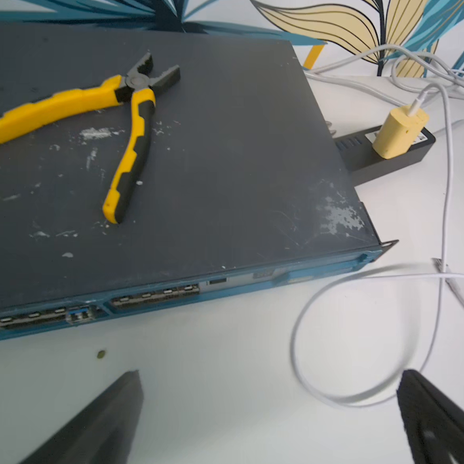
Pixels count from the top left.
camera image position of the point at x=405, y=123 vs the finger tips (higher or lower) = higher
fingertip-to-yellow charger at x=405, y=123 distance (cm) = 27.1
